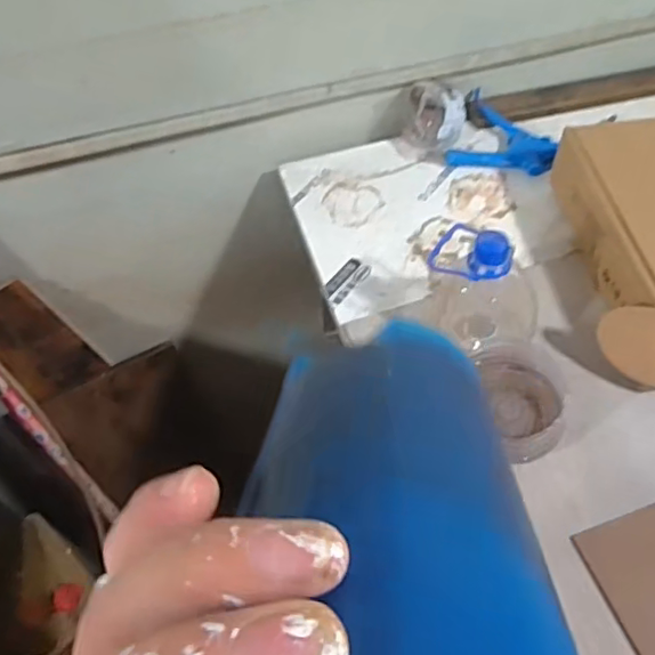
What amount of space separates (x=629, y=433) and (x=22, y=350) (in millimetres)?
847

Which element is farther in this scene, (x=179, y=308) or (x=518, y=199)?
(x=179, y=308)

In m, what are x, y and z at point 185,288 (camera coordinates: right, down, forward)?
(-0.229, -0.064, 1.055)

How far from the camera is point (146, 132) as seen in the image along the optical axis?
0.81 m

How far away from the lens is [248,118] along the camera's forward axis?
2.710 feet

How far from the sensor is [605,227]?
0.67 m

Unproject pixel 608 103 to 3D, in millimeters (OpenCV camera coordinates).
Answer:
(388, -310, 899)

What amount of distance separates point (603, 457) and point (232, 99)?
1.899 feet

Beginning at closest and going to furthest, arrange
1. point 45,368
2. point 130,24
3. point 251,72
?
point 130,24 → point 251,72 → point 45,368

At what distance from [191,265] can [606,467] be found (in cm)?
67.4

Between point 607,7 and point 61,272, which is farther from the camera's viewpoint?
point 61,272

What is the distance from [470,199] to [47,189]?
22.08 inches

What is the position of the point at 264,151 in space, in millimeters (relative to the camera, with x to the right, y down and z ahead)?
(-88, -246, 912)

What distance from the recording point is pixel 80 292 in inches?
39.71

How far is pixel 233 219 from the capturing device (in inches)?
38.49

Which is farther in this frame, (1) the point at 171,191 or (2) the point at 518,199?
(1) the point at 171,191

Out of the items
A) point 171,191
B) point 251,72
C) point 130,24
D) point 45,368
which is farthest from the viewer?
point 45,368

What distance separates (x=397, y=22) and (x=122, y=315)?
0.61 m

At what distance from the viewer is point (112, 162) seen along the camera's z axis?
2.924ft

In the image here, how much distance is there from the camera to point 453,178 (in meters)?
0.84

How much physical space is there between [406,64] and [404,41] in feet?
0.09

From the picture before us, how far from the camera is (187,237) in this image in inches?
39.21

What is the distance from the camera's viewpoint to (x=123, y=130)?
2.598 ft
